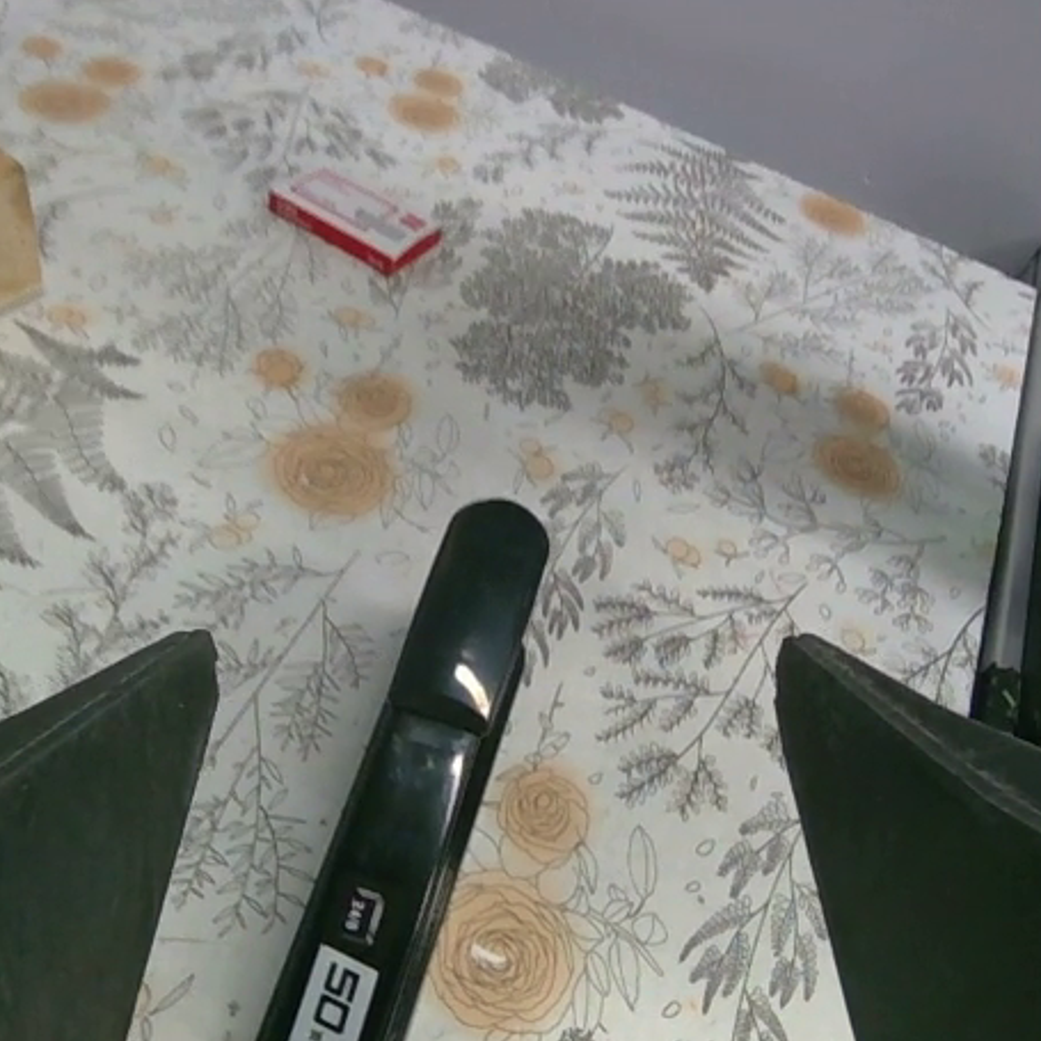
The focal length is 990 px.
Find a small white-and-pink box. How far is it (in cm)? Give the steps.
Location: (355, 218)
Edges: (285, 183), (423, 256)
Size in pixels = sqrt((423 - 285)^2 + (256 - 183)^2) = 156 px
Physical size ≈ 7.1 cm
Depth = focal length * physical size / size in pixels = 990 * 7.1 / 156 = 45.1 cm
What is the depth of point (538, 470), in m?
0.37
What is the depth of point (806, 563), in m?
0.37
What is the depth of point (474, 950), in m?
0.25
